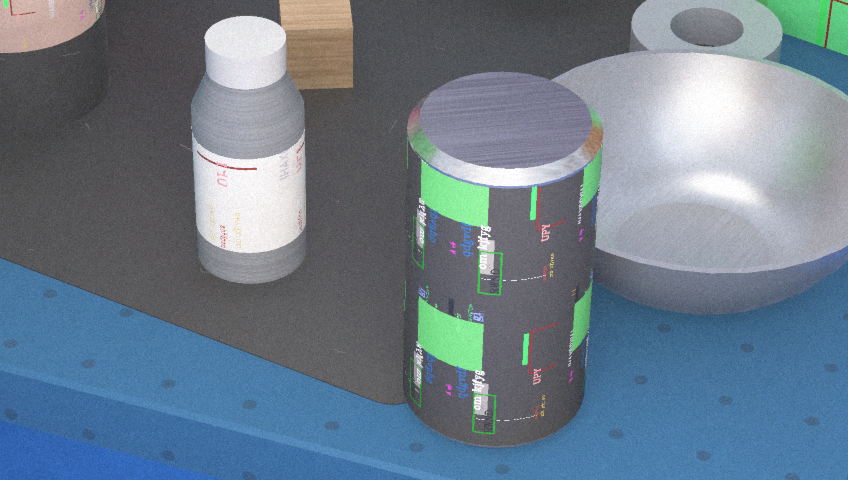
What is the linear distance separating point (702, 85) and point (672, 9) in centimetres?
8.9

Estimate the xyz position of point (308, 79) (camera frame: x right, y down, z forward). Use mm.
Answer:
(-50, -69, 1048)

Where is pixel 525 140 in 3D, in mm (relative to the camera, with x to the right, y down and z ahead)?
(34, -33, 808)

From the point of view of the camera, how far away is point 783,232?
0.97 metres

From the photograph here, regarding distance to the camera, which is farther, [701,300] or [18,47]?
[18,47]

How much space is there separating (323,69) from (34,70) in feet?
0.41

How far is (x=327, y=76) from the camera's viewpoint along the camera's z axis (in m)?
1.05

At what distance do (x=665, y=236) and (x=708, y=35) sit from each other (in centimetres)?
15.1

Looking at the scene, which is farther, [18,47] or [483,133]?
[18,47]

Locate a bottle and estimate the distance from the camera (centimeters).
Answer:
(249, 154), 90.6 centimeters

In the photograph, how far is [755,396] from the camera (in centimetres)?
89.5

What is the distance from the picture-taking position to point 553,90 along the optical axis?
833 millimetres

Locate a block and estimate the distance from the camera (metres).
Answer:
(318, 42), 1.037 metres

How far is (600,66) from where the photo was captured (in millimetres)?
981

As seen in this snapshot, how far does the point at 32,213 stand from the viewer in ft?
3.20

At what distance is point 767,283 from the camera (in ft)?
2.89

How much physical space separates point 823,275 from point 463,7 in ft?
0.89

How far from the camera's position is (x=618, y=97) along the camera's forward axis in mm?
988

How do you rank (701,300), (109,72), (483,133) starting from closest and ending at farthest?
(483,133) < (701,300) < (109,72)
